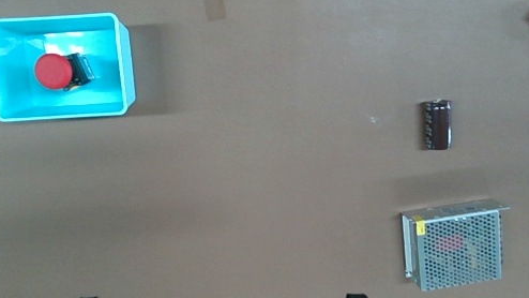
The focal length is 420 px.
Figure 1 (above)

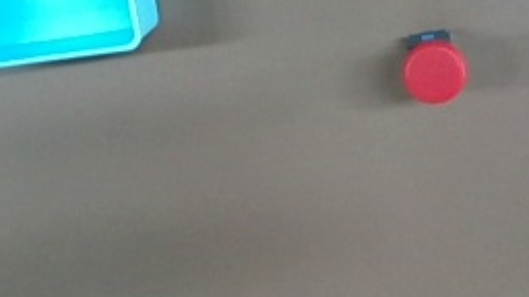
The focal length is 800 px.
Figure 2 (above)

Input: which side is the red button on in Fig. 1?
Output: left
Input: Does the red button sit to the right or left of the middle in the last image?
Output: right
